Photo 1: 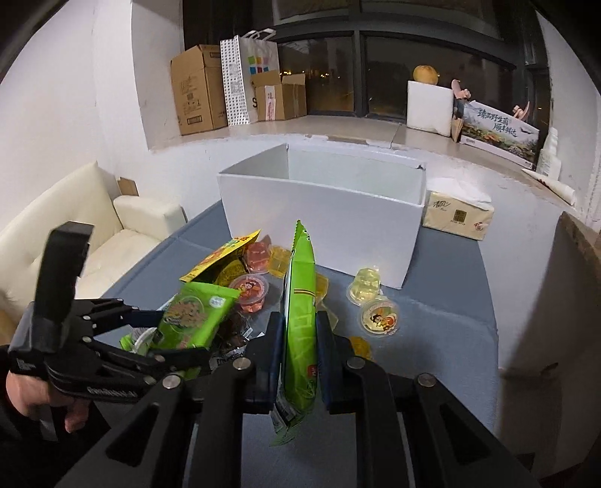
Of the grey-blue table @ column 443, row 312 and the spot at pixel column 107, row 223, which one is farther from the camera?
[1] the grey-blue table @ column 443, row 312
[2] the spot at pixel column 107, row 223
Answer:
[2]
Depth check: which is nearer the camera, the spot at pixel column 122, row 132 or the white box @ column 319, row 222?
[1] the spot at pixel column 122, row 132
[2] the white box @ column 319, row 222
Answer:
[2]
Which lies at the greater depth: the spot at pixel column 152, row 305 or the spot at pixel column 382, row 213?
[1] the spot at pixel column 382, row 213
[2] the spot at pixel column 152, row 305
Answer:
[2]
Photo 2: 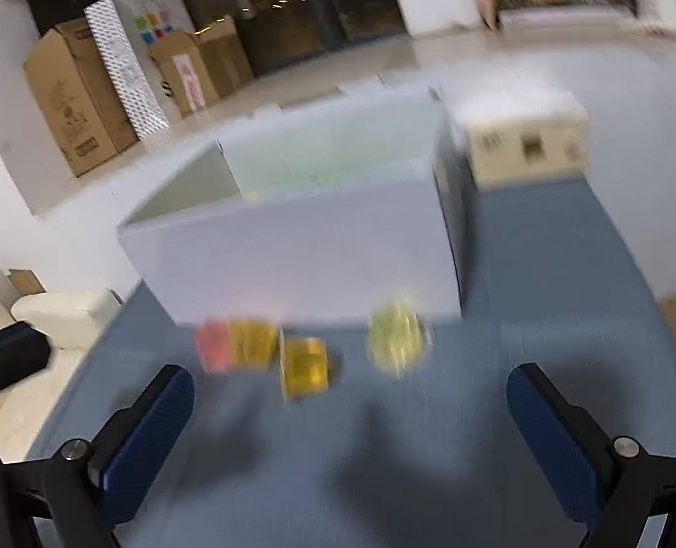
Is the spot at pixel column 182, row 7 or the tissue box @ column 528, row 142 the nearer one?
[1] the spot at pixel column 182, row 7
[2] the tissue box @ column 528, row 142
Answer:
[2]
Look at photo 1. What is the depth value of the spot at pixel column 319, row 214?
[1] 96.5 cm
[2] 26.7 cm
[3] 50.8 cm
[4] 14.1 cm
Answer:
[2]
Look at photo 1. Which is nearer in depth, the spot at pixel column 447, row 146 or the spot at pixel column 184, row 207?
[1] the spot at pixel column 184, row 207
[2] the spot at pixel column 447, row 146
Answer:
[2]
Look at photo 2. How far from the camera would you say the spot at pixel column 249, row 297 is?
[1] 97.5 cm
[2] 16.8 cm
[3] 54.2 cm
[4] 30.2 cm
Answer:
[4]
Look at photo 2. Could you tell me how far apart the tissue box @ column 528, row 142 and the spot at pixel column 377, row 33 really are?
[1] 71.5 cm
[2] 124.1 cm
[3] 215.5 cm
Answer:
[1]
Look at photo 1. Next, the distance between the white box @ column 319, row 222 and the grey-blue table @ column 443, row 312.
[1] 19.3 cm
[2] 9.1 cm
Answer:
[1]
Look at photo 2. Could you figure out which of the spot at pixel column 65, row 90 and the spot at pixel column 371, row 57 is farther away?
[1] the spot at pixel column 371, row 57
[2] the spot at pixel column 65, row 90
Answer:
[2]
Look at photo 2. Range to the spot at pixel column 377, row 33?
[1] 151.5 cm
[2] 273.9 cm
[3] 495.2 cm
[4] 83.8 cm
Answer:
[4]
